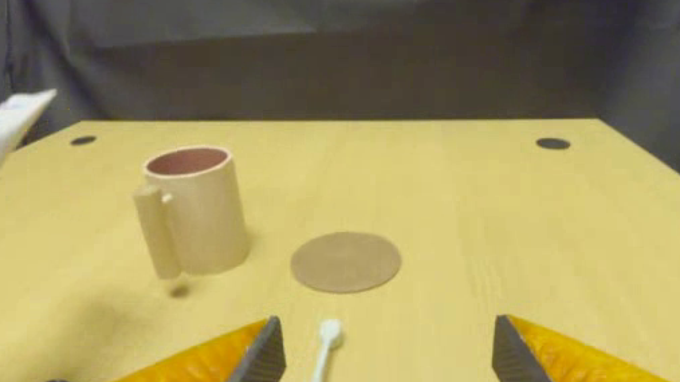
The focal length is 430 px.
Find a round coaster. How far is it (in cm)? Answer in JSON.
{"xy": [346, 263], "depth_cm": 33.3}
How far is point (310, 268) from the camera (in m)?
0.326
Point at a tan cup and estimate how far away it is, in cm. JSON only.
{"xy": [185, 199], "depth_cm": 28.5}
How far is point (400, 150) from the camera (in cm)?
60.9
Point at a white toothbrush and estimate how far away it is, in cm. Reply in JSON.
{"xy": [329, 326], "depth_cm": 24.9}
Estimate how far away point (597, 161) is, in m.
0.535
